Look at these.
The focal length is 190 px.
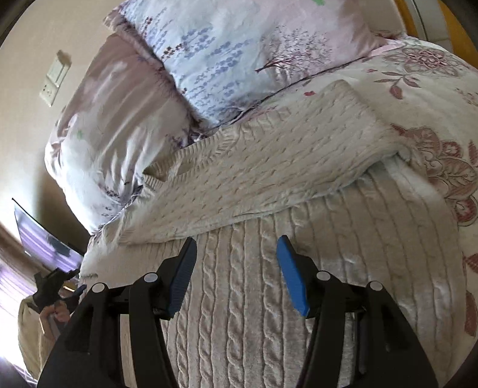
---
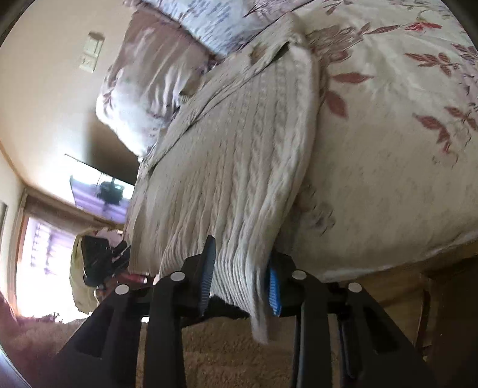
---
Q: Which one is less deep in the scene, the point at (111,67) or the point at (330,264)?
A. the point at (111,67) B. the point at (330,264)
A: B
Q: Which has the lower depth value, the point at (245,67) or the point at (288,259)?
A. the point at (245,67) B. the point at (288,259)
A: B
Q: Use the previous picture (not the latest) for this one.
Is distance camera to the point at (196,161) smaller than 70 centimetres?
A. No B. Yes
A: B
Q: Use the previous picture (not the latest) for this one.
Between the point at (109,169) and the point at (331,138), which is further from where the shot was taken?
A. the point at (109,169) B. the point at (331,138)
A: A
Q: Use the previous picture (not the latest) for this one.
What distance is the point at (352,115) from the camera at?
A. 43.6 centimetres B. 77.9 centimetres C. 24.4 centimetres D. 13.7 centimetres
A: D
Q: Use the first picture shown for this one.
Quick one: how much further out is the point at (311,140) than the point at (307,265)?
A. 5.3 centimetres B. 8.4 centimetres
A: B
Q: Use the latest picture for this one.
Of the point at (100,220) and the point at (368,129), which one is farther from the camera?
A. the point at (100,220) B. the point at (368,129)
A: A
